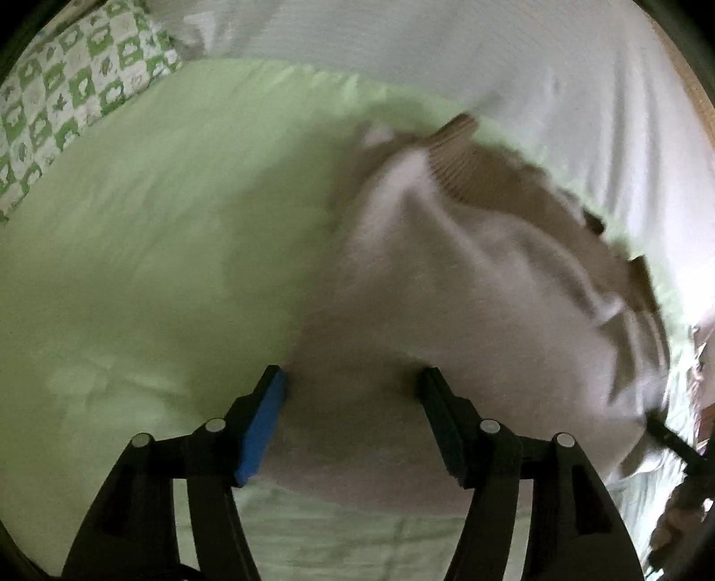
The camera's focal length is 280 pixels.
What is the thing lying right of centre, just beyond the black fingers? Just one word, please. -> Garment
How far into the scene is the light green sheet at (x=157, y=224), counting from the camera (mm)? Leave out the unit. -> 140
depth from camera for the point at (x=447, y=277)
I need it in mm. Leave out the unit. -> 133
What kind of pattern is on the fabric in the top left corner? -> It has a green and white checked pattern with little figures in the squares.
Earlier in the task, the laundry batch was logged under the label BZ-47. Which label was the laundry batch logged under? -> The laundry batch was logged under the label BZ-47.
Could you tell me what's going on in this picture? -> A gripper with black fingers is held over a greyish-brown piece of clothing lying on a pale green sheet, with a patterned cloth in one corner and pale fabric behind.
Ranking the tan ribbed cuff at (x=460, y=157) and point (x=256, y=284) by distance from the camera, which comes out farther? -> tan ribbed cuff at (x=460, y=157)
